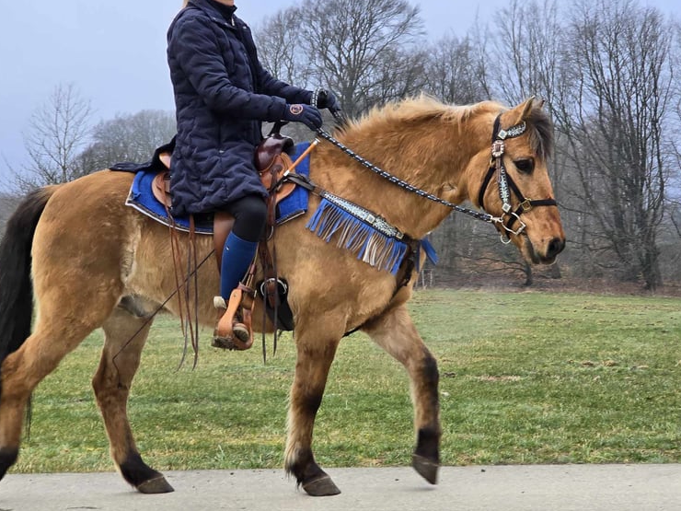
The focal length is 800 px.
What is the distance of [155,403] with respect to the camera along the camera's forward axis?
29.6 ft

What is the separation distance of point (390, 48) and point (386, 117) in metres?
31.4

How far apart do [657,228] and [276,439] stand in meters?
33.1

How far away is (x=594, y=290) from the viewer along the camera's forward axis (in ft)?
110

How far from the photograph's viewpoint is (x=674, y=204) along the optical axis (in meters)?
36.2

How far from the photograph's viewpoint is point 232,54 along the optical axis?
5.00 meters

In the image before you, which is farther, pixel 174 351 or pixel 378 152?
pixel 174 351

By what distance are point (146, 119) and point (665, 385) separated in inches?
1153

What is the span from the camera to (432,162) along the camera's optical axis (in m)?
4.89

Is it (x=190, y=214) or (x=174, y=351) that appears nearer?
(x=190, y=214)

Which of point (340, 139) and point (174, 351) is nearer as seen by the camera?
point (340, 139)

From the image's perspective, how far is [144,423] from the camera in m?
7.88

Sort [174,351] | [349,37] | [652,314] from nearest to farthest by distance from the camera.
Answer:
[174,351]
[652,314]
[349,37]

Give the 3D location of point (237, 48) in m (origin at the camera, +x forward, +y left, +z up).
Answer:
(5.07, 0.65, 1.32)

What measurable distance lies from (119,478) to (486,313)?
17398 mm

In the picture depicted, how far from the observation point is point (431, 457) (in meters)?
4.80

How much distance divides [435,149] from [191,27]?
1642mm

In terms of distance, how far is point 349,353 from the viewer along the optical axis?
13781 mm

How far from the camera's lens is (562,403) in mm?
8395

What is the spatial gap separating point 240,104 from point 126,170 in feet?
3.51

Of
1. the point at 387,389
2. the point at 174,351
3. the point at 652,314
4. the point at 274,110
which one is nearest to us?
the point at 274,110

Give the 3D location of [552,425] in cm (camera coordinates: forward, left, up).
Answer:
(711, -189, -152)

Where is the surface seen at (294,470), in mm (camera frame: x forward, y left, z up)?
(4628, 264, -1243)
